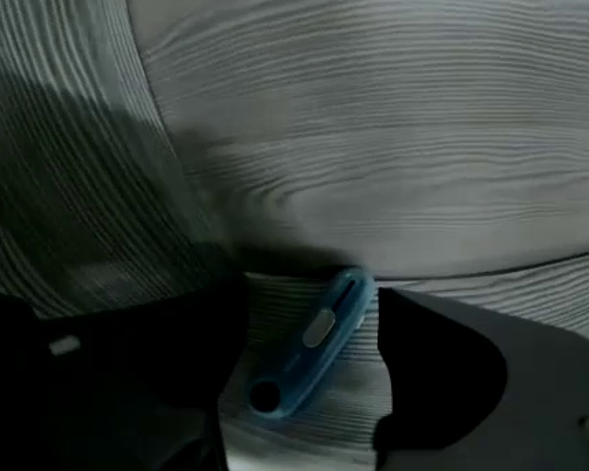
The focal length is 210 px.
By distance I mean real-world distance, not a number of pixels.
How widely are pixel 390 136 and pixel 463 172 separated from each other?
0.042 m

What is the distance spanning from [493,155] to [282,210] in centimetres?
11.1

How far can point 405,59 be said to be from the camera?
49 millimetres

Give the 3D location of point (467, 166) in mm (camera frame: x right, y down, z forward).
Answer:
(80, -28, 73)

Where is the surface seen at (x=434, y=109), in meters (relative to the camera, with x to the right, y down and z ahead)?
(0.054, -0.047, 0.059)

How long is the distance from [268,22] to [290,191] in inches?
2.97

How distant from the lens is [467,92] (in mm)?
51

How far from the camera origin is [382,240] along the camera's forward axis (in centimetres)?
11.6

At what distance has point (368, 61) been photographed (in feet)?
0.173

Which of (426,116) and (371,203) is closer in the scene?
(426,116)

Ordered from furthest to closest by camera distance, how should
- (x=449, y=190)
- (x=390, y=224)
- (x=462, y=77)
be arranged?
1. (x=390, y=224)
2. (x=449, y=190)
3. (x=462, y=77)

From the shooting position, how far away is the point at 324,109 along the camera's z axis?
2.74 inches

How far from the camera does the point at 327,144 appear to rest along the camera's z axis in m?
0.080

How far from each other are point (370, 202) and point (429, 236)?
0.149ft

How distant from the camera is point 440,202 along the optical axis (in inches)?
3.54

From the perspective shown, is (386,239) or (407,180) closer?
(407,180)

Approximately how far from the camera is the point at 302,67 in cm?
6.0

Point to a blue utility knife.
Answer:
(309, 342)
